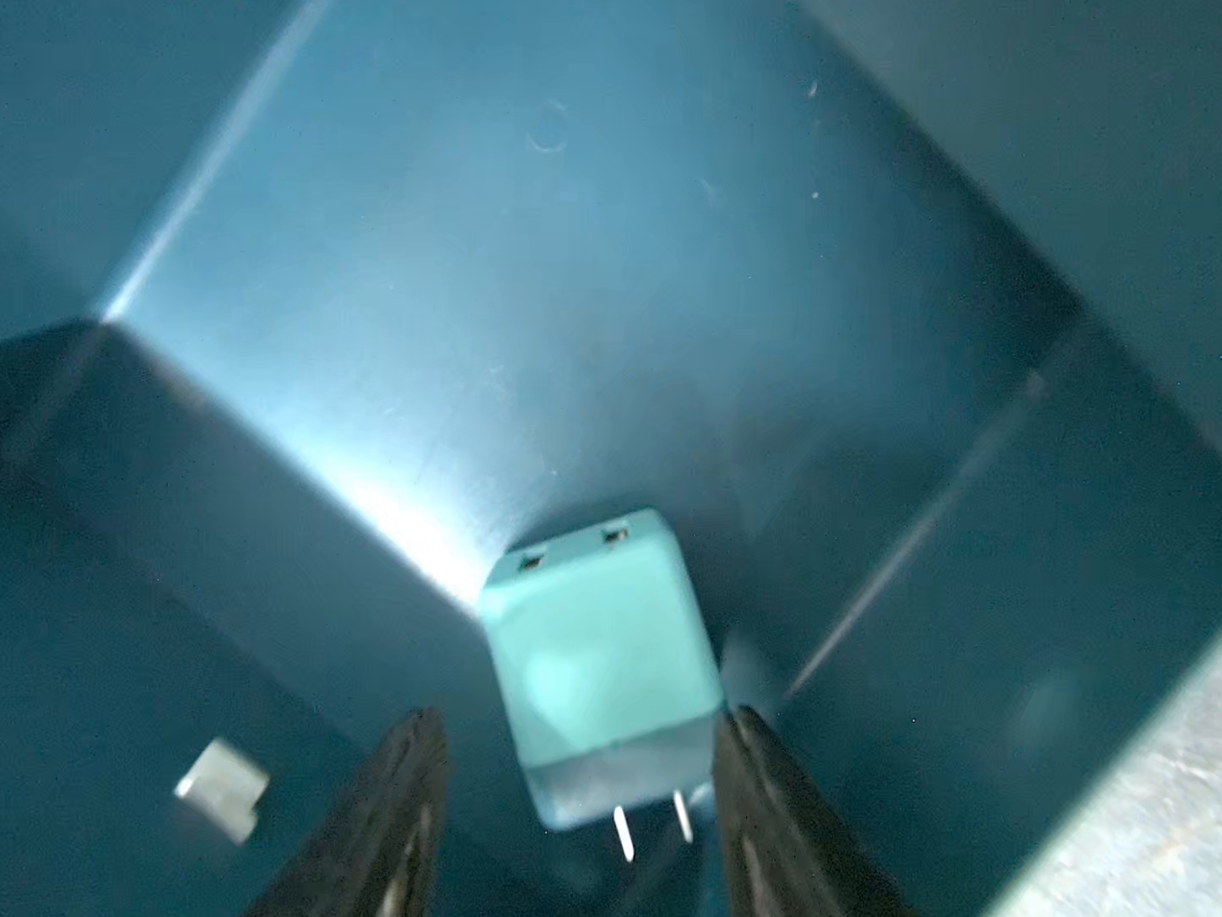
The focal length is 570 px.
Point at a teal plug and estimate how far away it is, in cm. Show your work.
Position in the image: (600, 672)
Edges: (508, 722), (715, 658)
Apparent span = sqrt((715 - 508)^2 + (722 - 658)^2) = 217 px
Real span ≈ 4.1 cm
Depth = focal length * real span / apparent span = 570 * 4.1 / 217 = 10.8 cm
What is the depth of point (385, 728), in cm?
13.5
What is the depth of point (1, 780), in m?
0.083
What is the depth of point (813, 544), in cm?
13.1
